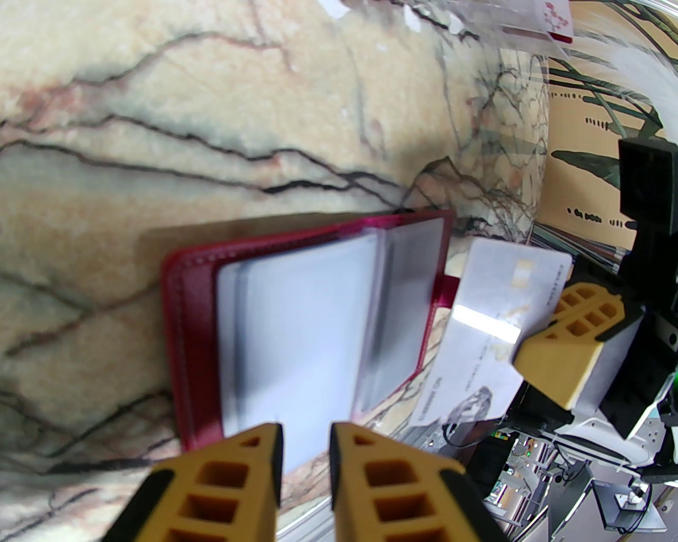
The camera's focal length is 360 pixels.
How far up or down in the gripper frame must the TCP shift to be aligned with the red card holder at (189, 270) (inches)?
It's 1.8 in up.
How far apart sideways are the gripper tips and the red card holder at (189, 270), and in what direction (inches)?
Approximately 0.8 in to the left.
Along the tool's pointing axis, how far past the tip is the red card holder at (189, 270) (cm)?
About 0.8 cm, forward only.
